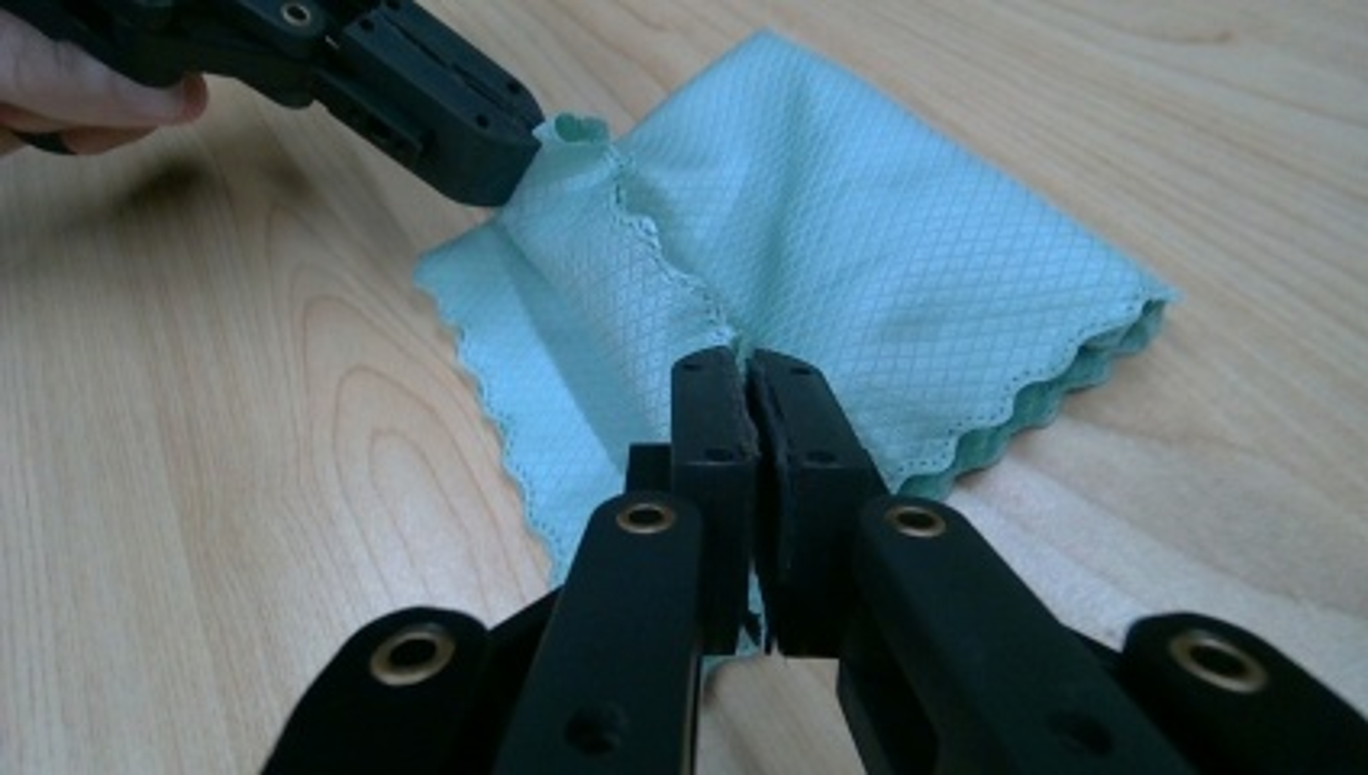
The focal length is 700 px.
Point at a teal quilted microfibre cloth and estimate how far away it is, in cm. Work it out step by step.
Pixel: (782, 224)
Edge pixels: (499, 423), (1013, 182)
Size in the image = sqrt((1013 - 499)**2 + (423 - 182)**2) = 568 px
Physical size ~ 11.5 cm
Distance = focal length * physical size / size in the image = 700 * 11.5 / 568 = 14.2 cm
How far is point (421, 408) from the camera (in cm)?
15.7
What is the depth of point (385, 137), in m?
0.142
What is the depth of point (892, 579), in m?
0.061
